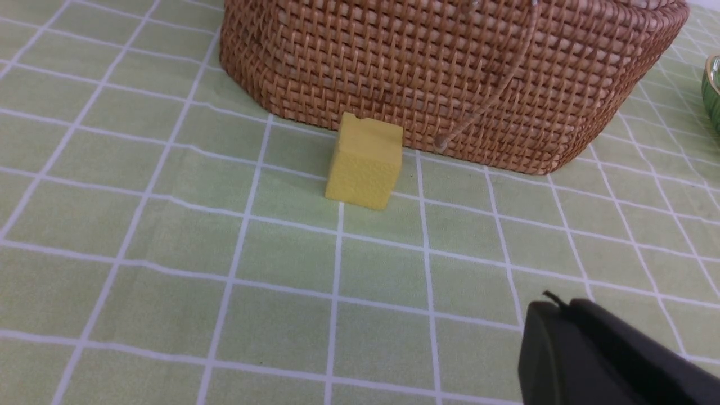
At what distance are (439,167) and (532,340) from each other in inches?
8.75

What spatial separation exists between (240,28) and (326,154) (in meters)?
0.092

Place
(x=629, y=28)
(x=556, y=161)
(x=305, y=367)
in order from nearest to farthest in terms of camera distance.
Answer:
(x=305, y=367)
(x=629, y=28)
(x=556, y=161)

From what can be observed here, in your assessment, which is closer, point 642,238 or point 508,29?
point 508,29

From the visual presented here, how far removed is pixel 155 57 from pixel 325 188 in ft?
0.469

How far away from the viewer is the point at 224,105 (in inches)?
11.96

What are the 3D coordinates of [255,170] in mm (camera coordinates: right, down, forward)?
(-59, -20, 273)

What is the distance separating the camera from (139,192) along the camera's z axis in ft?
0.785

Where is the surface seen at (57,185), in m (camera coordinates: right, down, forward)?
(-0.137, -0.010, 0.228)

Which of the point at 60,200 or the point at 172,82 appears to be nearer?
the point at 60,200

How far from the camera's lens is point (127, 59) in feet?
1.002

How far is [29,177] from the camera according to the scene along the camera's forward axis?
0.227m

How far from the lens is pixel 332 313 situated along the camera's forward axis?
0.739ft

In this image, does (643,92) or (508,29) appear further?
(643,92)

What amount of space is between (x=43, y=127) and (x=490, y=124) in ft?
0.789

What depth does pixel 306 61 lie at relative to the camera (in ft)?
0.929

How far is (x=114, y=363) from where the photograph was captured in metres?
0.183

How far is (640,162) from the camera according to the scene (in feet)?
1.340

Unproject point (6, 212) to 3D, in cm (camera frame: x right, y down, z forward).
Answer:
(-14.8, 0.2, 21.1)

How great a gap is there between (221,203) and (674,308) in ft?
0.864

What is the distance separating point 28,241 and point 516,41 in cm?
24.7

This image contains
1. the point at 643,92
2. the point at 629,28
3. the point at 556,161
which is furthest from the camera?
the point at 643,92

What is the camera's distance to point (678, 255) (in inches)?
13.36
